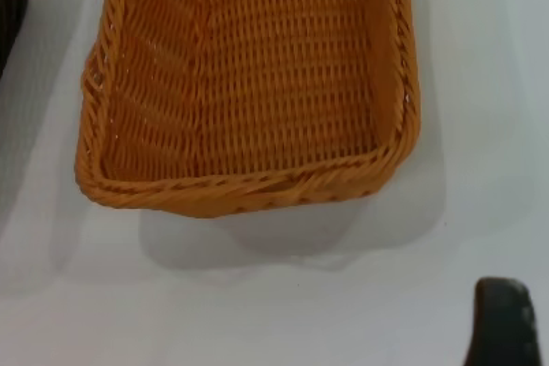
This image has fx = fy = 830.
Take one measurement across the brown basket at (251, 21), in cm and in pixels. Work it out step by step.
Physical size ≈ 19.0 cm
Opposite edges: (101, 23), (409, 9)
Size in the image = √((409 - 101)² + (23 - 9)²) = 308 px
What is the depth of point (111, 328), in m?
0.495
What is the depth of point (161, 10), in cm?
57.6
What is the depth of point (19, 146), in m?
0.571
